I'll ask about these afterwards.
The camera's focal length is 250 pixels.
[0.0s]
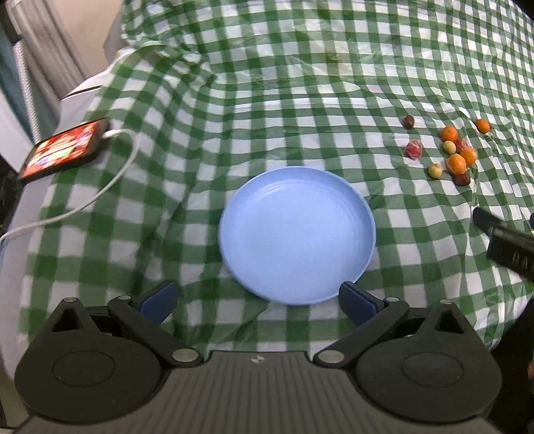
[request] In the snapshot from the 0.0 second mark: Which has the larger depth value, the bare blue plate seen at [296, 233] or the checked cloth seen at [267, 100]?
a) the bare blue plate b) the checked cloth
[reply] b) the checked cloth
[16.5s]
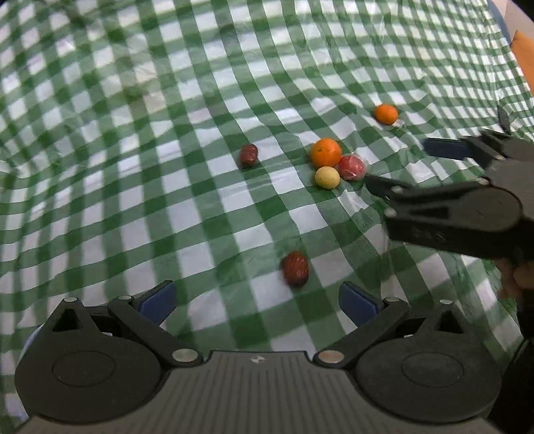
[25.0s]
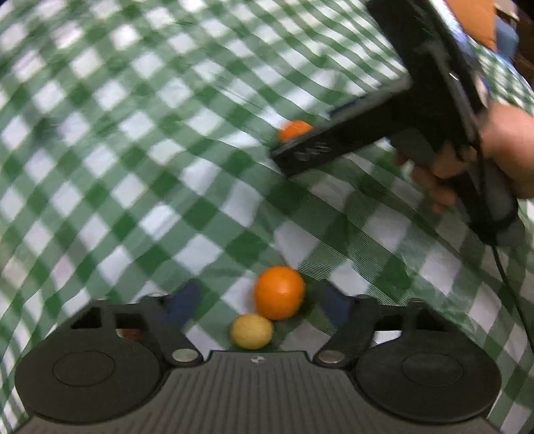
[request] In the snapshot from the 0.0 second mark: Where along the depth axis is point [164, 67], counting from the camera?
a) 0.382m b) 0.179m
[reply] a) 0.382m
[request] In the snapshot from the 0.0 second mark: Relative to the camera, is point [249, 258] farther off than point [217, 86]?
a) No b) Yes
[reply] a) No
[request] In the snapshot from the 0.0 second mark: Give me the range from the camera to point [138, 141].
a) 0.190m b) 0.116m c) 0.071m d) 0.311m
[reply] d) 0.311m
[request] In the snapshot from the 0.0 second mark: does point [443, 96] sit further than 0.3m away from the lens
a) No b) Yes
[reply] b) Yes
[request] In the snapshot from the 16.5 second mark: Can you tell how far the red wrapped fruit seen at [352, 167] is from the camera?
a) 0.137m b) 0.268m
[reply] b) 0.268m
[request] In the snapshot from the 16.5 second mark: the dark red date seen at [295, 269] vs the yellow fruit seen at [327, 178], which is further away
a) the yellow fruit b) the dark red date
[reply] a) the yellow fruit
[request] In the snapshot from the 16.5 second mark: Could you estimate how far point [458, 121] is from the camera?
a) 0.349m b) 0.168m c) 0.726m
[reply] a) 0.349m
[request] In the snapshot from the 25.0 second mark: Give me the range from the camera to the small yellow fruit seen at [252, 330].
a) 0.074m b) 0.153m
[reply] b) 0.153m
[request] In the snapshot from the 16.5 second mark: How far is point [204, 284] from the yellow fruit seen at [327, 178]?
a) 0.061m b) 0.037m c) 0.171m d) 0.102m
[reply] c) 0.171m
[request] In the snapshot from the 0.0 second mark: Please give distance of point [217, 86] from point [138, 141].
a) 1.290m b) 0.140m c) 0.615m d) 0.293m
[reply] d) 0.293m
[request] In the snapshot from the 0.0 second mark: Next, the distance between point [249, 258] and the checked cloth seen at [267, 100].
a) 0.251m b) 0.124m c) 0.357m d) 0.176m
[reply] c) 0.357m
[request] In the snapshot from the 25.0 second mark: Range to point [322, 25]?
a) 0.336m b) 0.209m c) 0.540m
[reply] a) 0.336m
